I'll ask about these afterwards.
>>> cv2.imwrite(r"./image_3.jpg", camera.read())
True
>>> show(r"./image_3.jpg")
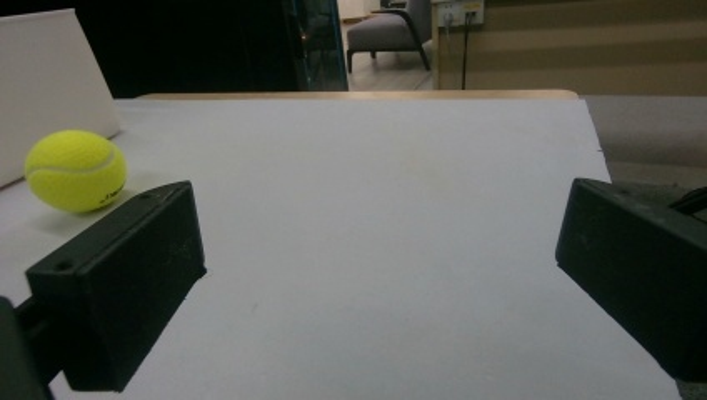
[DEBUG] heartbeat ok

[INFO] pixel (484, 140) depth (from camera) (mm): 320
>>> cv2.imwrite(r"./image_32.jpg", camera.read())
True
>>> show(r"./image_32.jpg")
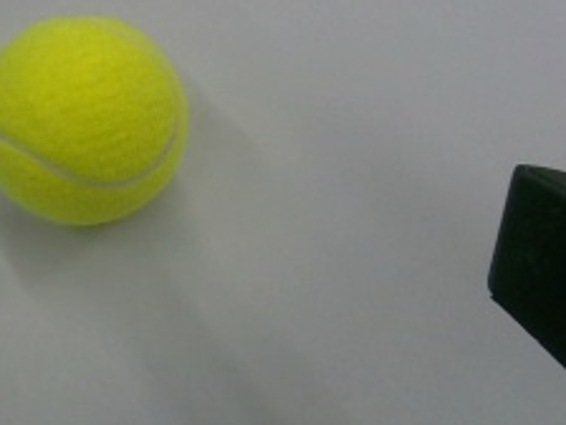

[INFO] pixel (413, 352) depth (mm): 195
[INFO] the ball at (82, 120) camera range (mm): 143
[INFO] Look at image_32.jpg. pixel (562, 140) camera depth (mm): 258
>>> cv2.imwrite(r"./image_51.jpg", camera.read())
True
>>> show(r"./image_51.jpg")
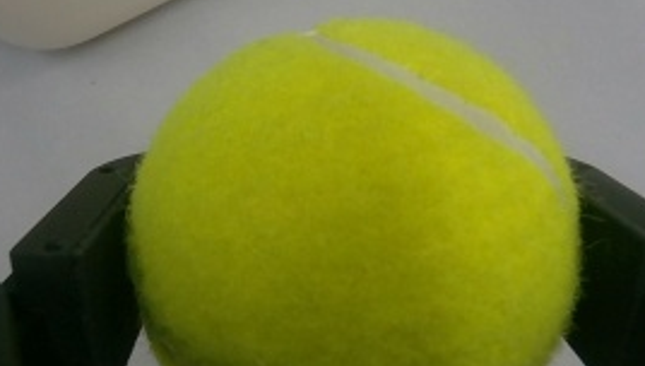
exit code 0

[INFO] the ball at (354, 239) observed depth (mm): 64
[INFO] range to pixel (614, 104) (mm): 182
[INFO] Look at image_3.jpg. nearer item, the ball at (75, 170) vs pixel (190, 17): ball at (75, 170)
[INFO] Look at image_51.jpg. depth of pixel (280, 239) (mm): 65
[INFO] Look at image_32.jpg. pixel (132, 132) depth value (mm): 151
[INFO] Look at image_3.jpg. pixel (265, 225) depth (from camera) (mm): 252
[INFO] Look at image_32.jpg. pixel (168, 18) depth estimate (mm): 247
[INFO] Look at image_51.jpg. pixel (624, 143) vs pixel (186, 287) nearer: pixel (186, 287)
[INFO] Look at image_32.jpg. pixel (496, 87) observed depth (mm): 266
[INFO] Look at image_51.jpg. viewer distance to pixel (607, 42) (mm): 188
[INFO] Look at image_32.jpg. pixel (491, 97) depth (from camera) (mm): 262
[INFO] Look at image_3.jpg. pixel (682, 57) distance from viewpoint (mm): 1232
